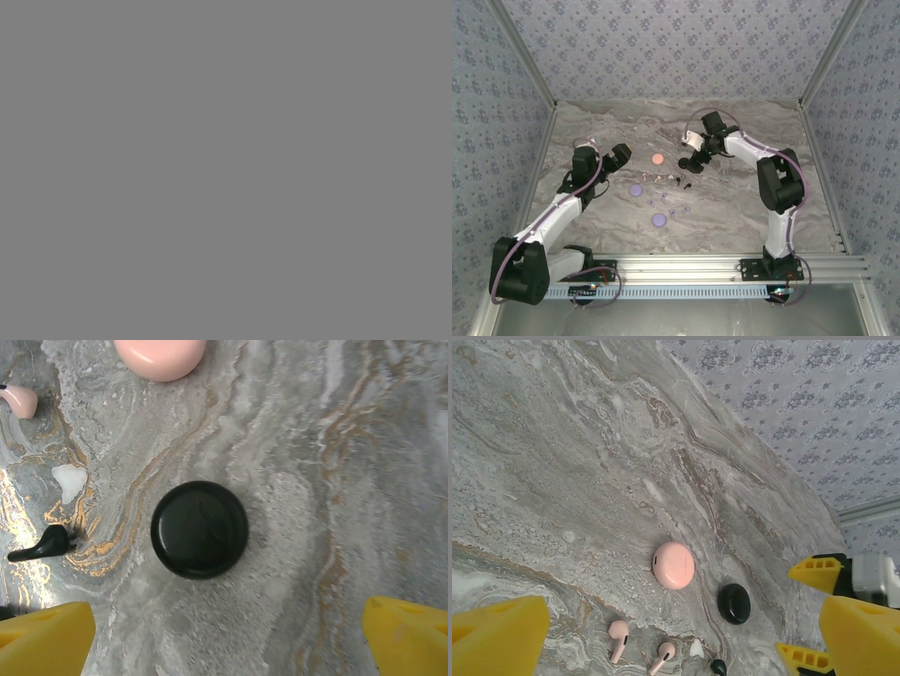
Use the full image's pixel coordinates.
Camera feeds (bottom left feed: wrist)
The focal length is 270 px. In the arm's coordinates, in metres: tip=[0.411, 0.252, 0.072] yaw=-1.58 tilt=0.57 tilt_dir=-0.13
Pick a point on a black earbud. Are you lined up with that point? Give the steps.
Black earbud: pixel (42, 545)
Where the gripper would land: (219, 586)
Error right in the image ≈ -0.087 m
Error up in the image ≈ 0.023 m
Image right, in the arm's axes = (cos(yaw), sin(yaw)) = (cos(-1.58), sin(-1.58)) = (-0.009, -1.000)
Image up, in the arm's axes = (-sin(yaw), cos(yaw)) = (1.000, -0.009)
Move = error right · image right + error up · image up = -0.087 · (-0.009, -1.000) + 0.023 · (1.000, -0.009) = (0.024, 0.087) m
Goal = tip + move = (0.411, 0.252) + (0.024, 0.087) = (0.435, 0.339) m
Length of the move = √(0.024² + 0.087²) = 0.090 m
Lined up (within 0.02 m)? 0.090 ≥ 0.02, so no
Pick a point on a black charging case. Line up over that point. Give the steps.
Black charging case: pixel (200, 529)
Where the gripper would land: (219, 586)
Error right in the image ≈ -0.009 m
Error up in the image ≈ 0.030 m
Image right, in the arm's axes = (cos(yaw), sin(yaw)) = (cos(-1.58), sin(-1.58)) = (-0.009, -1.000)
Image up, in the arm's axes = (-sin(yaw), cos(yaw)) = (1.000, -0.009)
Move = error right · image right + error up · image up = -0.009 · (-0.009, -1.000) + 0.030 · (1.000, -0.009) = (0.030, 0.009) m
Goal = tip + move = (0.411, 0.252) + (0.030, 0.009) = (0.441, 0.261) m
Length of the move = √(0.030² + 0.009²) = 0.031 m
Already lined up (within 0.02 m)? 0.031 ≥ 0.02, so no
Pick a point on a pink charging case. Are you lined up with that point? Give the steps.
Pink charging case: pixel (159, 354)
Where the gripper would land: (219, 586)
Error right in the image ≈ -0.030 m
Error up in the image ≈ 0.120 m
Image right, in the arm's axes = (cos(yaw), sin(yaw)) = (cos(-1.58), sin(-1.58)) = (-0.009, -1.000)
Image up, in the arm's axes = (-sin(yaw), cos(yaw)) = (1.000, -0.009)
Move = error right · image right + error up · image up = -0.030 · (-0.009, -1.000) + 0.120 · (1.000, -0.009) = (0.120, 0.029) m
Goal = tip + move = (0.411, 0.252) + (0.120, 0.029) = (0.531, 0.281) m
Length of the move = √(0.120² + 0.029²) = 0.123 m
Lined up (within 0.02 m)? 0.123 ≥ 0.02, so no
